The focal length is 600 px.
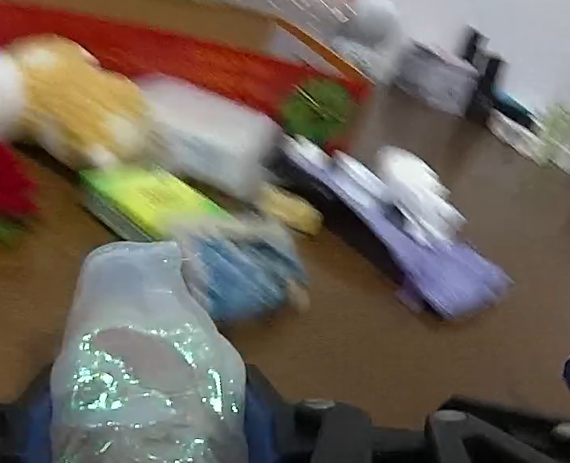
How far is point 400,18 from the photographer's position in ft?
2.963

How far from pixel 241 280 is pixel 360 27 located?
670 millimetres

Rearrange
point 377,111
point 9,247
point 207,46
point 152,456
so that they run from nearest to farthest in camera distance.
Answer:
point 152,456
point 9,247
point 207,46
point 377,111

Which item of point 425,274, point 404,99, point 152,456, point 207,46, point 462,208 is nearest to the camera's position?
point 152,456

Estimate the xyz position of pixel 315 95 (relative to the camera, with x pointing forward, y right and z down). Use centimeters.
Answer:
(43.4, 2.5, -9.9)

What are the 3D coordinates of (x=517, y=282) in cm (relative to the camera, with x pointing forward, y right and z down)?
(41.2, 17.0, 3.6)

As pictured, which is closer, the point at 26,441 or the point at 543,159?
the point at 26,441

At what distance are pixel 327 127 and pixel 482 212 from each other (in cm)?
17.0

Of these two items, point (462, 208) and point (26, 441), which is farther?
point (462, 208)

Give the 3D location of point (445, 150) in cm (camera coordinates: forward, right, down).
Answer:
(67.0, 18.6, -9.1)

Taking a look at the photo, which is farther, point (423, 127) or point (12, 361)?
point (423, 127)

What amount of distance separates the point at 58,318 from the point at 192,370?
10.6cm

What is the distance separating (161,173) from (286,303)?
9.2 centimetres

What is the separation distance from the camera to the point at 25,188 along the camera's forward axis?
0.239 meters

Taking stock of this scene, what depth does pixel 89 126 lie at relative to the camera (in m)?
0.285

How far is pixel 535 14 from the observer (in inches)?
38.79

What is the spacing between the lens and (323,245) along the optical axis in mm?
345

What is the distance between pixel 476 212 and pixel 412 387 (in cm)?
28.7

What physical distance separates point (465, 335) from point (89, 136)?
22.5 centimetres

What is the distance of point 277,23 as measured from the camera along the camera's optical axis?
62.1 cm

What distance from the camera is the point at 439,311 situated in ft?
1.067

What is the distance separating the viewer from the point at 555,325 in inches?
14.73

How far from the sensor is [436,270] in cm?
34.5
